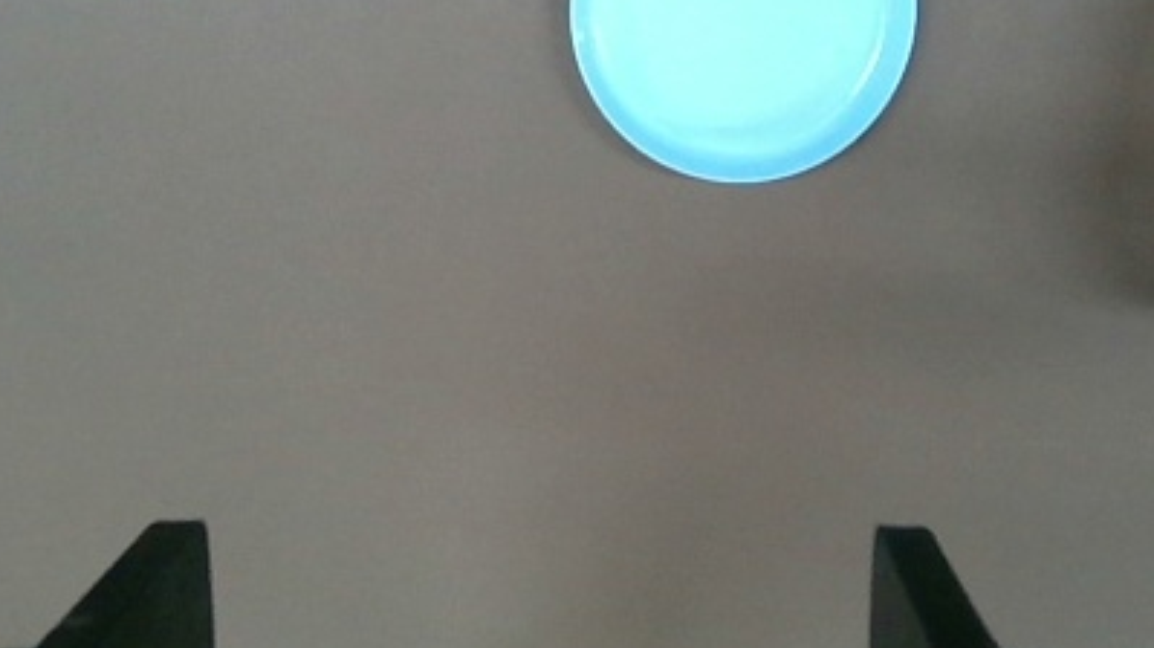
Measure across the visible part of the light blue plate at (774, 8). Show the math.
Real size ≈ 18.6 cm
Endpoints: (571, 8), (915, 8)
Size in the image = 915 − 571 = 344 px
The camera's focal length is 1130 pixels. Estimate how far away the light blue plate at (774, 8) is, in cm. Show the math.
Distance from the camera = focal length × real size / size in the image = 1130 × 18.6 / 344 = 61.1 cm
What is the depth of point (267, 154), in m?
0.647
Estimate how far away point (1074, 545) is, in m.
0.672
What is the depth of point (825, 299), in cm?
65.0
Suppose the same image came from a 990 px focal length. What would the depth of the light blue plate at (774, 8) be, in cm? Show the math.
Distance from the camera = focal length × real size / size in the image = 990 × 18.6 / 344 = 53.5 cm
